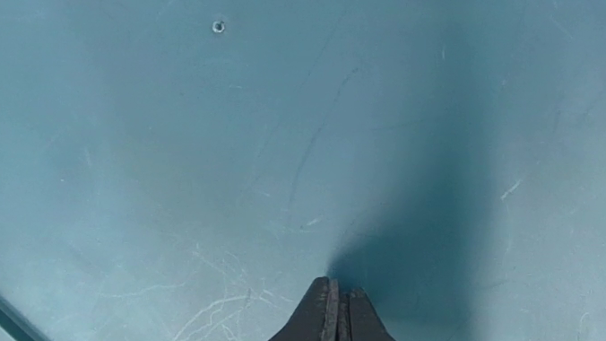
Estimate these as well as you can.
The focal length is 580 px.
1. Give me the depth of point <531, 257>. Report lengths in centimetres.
Its depth is about 13.8 cm.
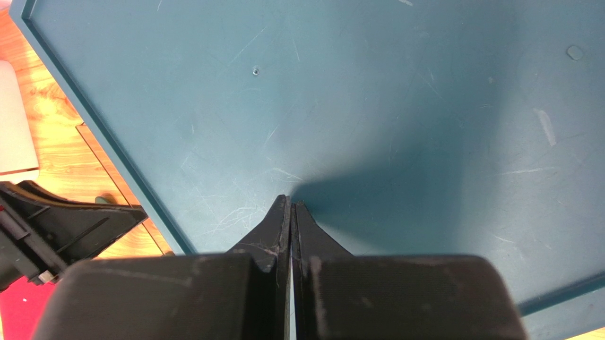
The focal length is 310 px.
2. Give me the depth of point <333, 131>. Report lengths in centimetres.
Its depth is about 14.6 cm.
